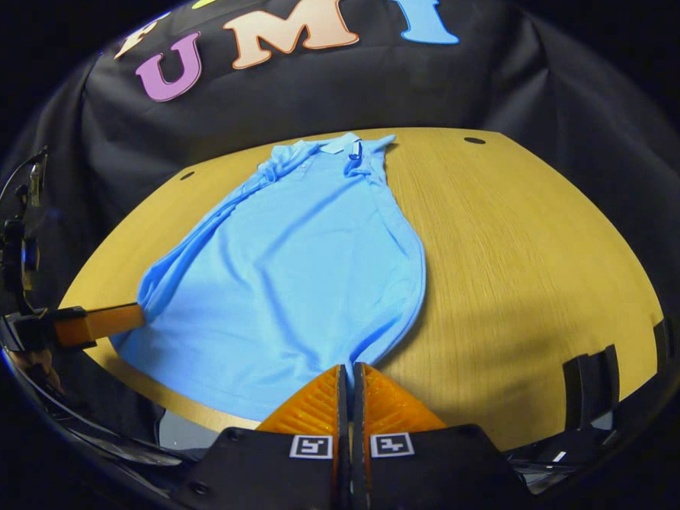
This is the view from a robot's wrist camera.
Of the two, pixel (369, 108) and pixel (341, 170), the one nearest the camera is pixel (341, 170).
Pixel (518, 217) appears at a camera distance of 248 mm.
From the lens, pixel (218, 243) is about 310 mm away.
